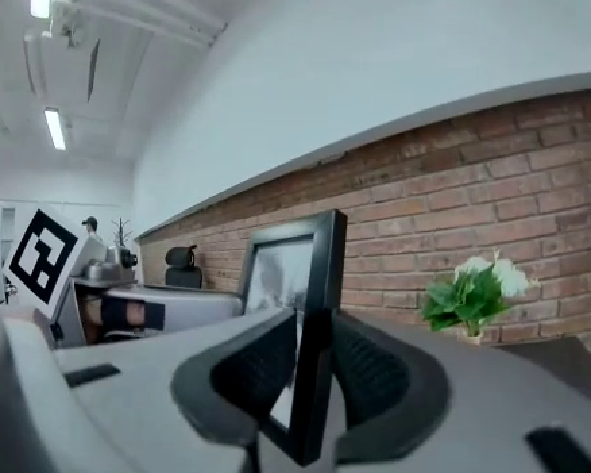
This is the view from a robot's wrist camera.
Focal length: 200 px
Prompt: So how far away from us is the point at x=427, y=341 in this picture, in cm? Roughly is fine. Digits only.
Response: 7

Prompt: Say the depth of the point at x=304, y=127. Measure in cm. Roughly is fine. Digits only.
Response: 65

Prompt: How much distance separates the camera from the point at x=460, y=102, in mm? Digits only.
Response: 342

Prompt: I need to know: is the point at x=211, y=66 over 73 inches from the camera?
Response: no

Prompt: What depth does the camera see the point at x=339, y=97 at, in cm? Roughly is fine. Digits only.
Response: 55

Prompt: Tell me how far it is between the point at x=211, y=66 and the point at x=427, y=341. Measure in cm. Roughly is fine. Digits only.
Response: 183

